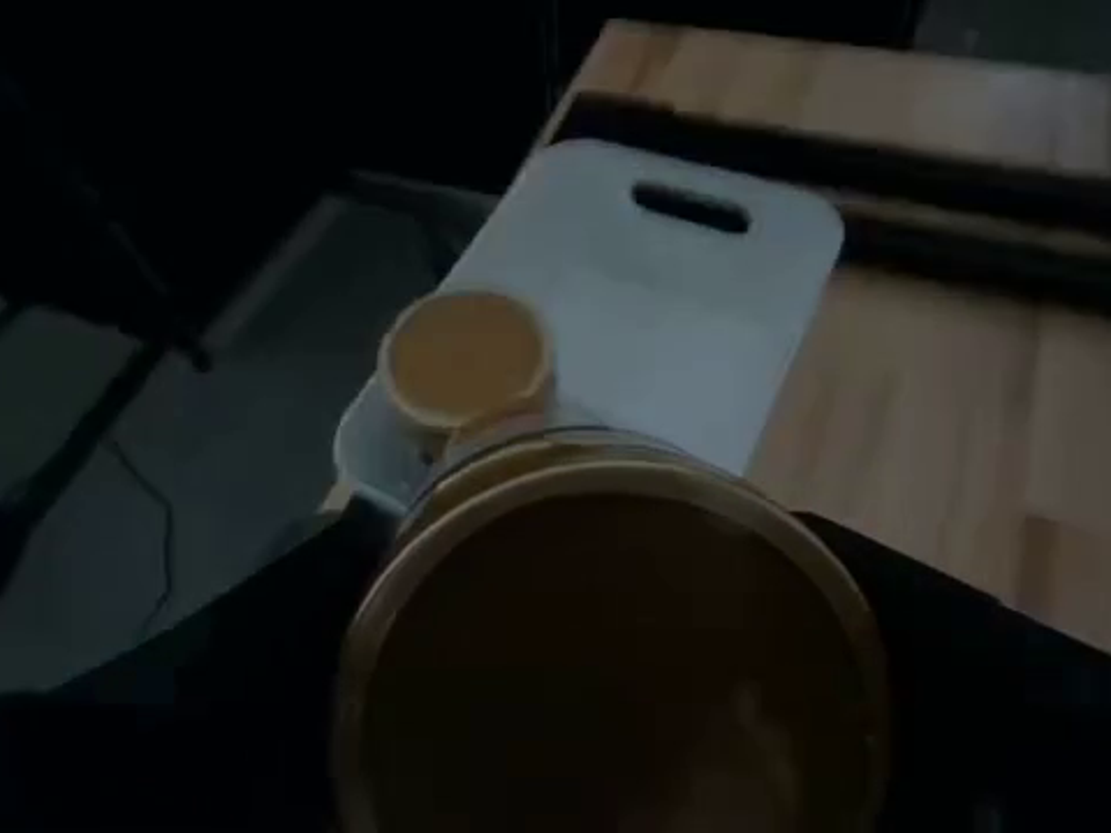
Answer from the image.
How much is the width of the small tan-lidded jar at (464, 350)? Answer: 5.3 centimeters.
